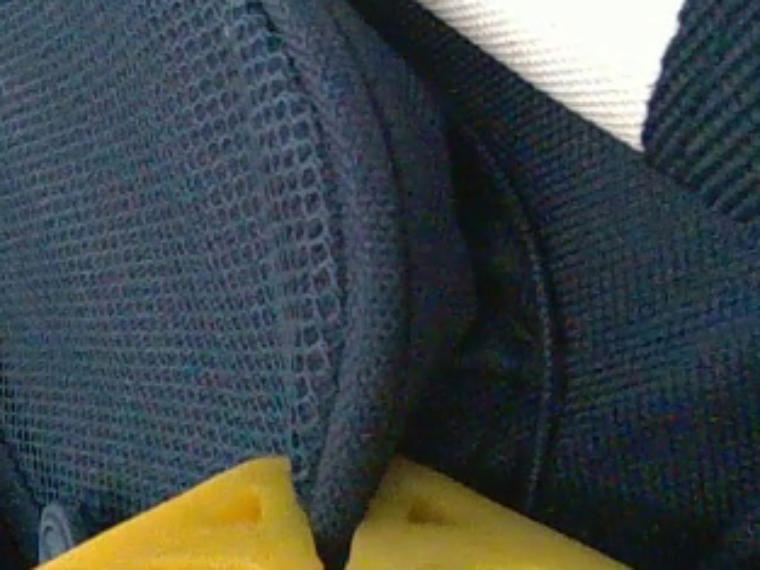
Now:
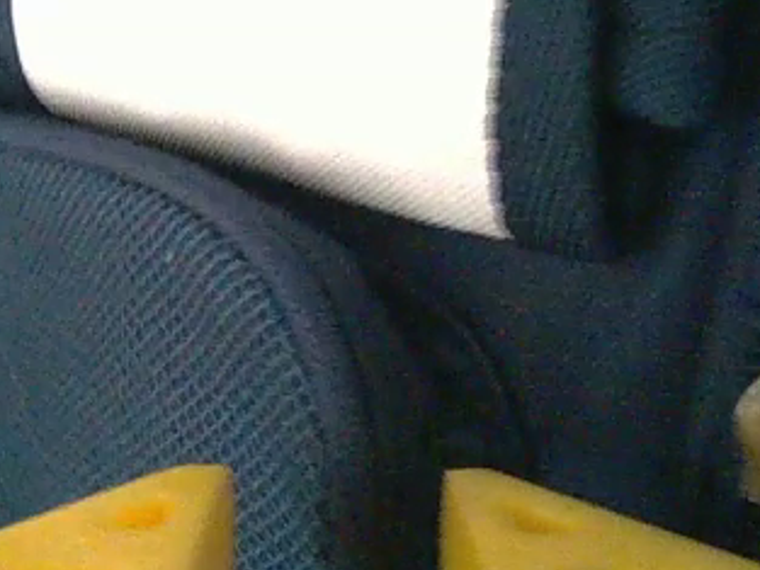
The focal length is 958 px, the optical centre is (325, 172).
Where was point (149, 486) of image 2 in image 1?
on the gripper
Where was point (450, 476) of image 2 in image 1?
on the gripper
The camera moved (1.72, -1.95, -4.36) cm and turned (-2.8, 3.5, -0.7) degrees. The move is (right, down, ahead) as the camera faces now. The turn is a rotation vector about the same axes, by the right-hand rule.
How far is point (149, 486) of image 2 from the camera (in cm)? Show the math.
Match in image 1: it moves with the camera, so can't triangulate
Estimated depth ≈ 8.5 cm
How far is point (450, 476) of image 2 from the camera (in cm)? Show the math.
Match in image 1: it moves with the camera, so can't triangulate
Estimated depth ≈ 8.8 cm
